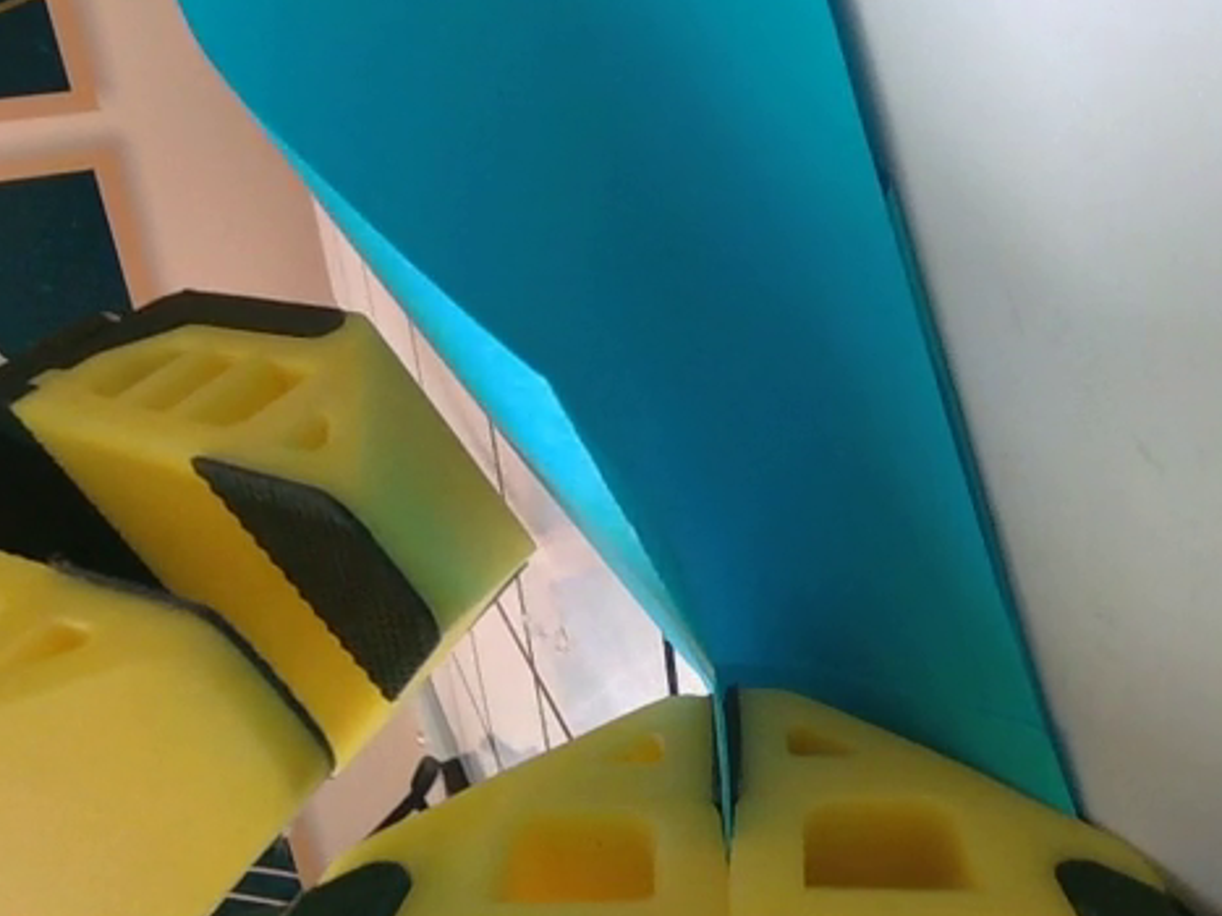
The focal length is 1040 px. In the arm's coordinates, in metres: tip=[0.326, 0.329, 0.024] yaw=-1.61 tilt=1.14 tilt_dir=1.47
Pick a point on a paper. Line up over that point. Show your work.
Paper: at (658, 255)
Spot straight below the gripper: (728, 751)
Offset right in the image ≈ -0.010 m
Offset up in the image ≈ 0.044 m
Image right, in the arm's axes = (cos(yaw), sin(yaw)) = (cos(-1.61), sin(-1.61)) = (-0.039, -0.999)
Image up, in the arm's axes = (-sin(yaw), cos(yaw)) = (0.999, -0.039)
Move = offset right * image right + offset up * image up = -0.010 * (-0.039, -0.999) + 0.044 * (0.999, -0.039) = (0.044, 0.008) m
Goal = tip + move = (0.326, 0.329) + (0.044, 0.008) = (0.370, 0.337) m
Distance to move = sqrt(0.044^2 + 0.008^2) = 0.045 m
Lined up already (within 0.02 m)? 0.045 >= 0.02, so no
